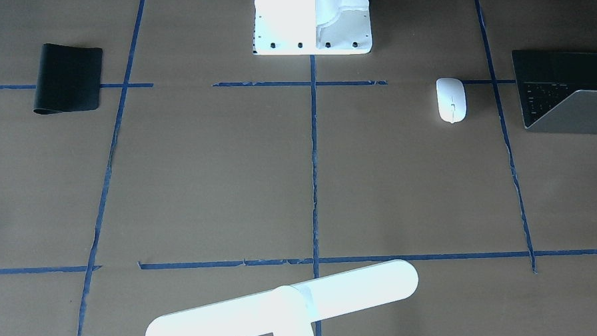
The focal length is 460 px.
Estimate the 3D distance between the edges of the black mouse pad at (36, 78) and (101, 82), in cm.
13.2
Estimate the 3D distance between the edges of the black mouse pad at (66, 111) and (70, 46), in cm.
15.9
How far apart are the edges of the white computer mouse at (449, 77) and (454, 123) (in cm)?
10.9
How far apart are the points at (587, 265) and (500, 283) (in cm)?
16.9
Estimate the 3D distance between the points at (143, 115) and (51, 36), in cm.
30.9
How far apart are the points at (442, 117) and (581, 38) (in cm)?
42.3
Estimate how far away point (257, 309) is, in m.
0.460
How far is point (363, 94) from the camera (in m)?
0.996
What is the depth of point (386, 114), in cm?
97.3
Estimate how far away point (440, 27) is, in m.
1.079
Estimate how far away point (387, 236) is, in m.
0.856
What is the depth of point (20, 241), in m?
0.825
